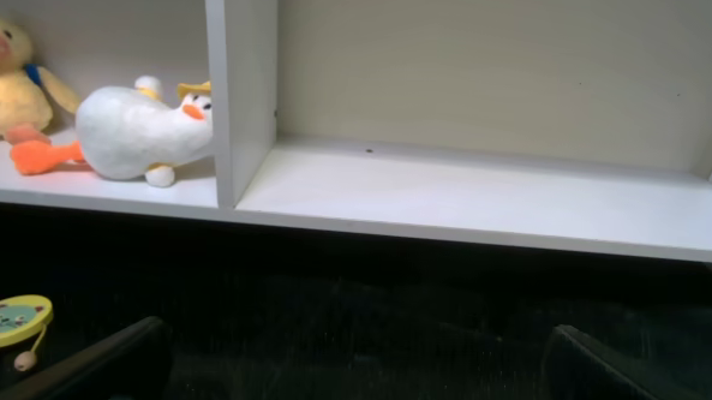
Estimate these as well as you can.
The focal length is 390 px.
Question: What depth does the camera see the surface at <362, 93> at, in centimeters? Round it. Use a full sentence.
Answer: The surface at <362, 93> is at a depth of 46 cm.

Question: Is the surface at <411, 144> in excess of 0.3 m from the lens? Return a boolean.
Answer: True

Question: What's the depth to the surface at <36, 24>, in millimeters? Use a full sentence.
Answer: The distance between the lens and the surface at <36, 24> is 399 mm.

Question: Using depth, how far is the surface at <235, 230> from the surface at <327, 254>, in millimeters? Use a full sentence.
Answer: A string stretched from the surface at <235, 230> to the surface at <327, 254> would measure 113 mm.

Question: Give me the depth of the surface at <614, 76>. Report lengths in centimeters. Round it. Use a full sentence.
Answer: In camera coordinates, the surface at <614, 76> has a depth of 45 cm.

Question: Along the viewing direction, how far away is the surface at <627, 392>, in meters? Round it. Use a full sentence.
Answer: The surface at <627, 392> appears at a camera distance of 0.07 m.

